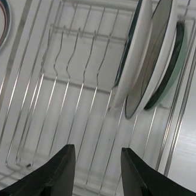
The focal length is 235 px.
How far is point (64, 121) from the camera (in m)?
0.494
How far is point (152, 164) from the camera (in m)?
0.446
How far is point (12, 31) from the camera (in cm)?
54.2
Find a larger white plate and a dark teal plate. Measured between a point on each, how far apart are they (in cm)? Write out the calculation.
Larger white plate: pixel (155, 56), depth ≈ 27.8 cm
Dark teal plate: pixel (174, 62), depth ≈ 30.7 cm
Difference in the image plane ≈ 3.3 cm
Depth difference = 30.7 − 27.8 = 2.9 cm
Distance = √(difference in the image plane² + depth difference²) = √(3.3² + 2.9²) = 4.4 cm
